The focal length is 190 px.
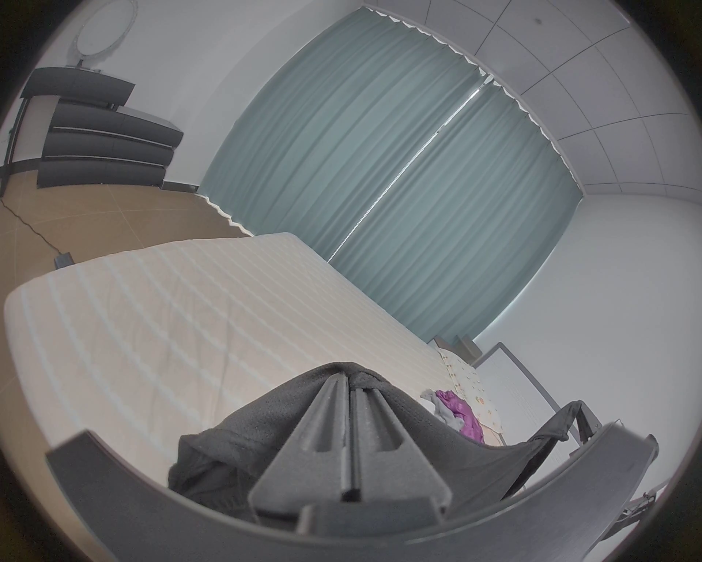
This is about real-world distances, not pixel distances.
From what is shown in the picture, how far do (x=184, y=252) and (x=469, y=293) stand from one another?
80.28 inches

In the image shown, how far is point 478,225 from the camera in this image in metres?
1.453

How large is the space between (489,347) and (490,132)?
2.006 m

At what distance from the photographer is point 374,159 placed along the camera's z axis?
1.404 meters

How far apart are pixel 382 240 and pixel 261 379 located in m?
1.426

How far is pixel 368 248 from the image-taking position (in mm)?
1617

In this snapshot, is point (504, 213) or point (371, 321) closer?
point (371, 321)

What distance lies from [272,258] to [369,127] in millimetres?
1383

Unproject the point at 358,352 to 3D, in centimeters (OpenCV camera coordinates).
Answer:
(3.2, 27.9, 71.6)

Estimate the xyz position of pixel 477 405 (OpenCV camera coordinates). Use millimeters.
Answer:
(774, 760, 885)

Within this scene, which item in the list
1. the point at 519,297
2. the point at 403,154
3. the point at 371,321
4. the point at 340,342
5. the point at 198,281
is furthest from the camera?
the point at 519,297

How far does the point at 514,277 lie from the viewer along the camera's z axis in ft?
5.058

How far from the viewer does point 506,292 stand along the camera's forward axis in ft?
5.240

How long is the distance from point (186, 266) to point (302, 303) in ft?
1.389

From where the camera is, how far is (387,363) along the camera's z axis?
2.570ft

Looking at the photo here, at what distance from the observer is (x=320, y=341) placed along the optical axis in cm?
61.6

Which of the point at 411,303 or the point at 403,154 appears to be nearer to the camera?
the point at 403,154

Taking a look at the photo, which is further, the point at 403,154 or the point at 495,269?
the point at 495,269

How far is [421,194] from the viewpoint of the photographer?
1.442 m

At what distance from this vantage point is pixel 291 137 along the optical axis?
1.408 metres

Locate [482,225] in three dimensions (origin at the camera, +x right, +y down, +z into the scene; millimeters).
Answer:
(1175, -490, 1447)

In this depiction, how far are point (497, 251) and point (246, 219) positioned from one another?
7.971 ft

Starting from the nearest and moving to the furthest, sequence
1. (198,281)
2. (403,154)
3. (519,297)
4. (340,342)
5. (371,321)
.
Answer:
(198,281) < (340,342) < (371,321) < (403,154) < (519,297)
